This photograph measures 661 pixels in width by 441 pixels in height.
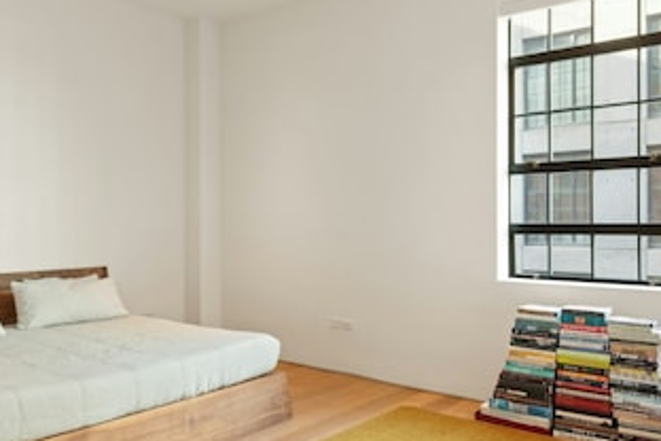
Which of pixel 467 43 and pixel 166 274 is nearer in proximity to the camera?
pixel 467 43

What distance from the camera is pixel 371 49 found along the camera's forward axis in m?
4.67

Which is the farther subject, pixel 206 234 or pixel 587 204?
pixel 206 234

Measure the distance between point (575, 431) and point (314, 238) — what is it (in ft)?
7.92

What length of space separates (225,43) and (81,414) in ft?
12.4

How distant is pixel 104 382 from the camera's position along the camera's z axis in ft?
9.72

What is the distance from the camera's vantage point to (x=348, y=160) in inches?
191

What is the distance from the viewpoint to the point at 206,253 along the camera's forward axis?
563 centimetres

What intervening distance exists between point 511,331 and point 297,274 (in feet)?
6.40

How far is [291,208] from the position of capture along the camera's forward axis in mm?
5242

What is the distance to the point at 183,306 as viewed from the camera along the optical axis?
18.7 ft

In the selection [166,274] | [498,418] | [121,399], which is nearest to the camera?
[121,399]

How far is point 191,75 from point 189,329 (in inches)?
98.9

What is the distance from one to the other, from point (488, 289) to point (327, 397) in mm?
1260

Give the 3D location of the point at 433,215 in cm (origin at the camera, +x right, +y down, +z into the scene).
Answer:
(70, -4, 436)

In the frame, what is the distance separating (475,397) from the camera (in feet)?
13.6

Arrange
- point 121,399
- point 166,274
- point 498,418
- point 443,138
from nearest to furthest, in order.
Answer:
point 121,399, point 498,418, point 443,138, point 166,274

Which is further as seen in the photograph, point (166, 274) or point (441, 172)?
point (166, 274)

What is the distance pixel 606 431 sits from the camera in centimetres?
330

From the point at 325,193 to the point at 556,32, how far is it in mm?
2030

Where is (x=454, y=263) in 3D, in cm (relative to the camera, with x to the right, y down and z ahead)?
(82, 29, 424)

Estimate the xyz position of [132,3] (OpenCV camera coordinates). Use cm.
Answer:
(-162, -178, 531)

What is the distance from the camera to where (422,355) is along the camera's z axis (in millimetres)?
4406
